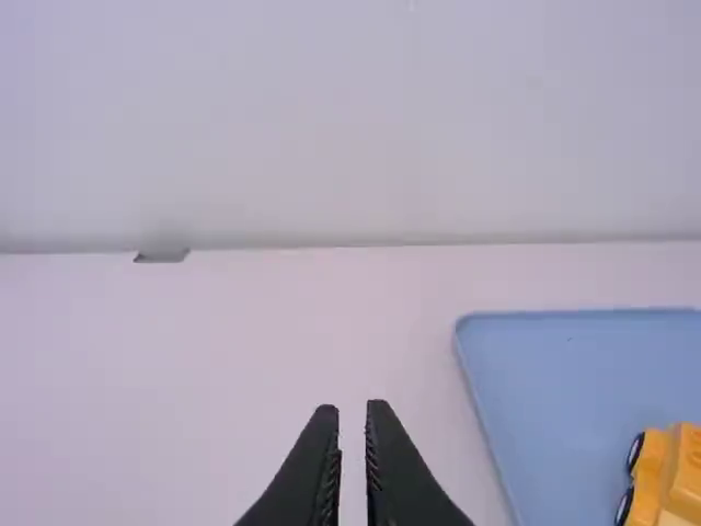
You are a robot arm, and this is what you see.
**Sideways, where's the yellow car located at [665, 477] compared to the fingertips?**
right by 0.185 metres

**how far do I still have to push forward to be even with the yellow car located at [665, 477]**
around 0.104 metres

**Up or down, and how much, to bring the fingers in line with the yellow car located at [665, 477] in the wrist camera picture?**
down by 0.149 metres

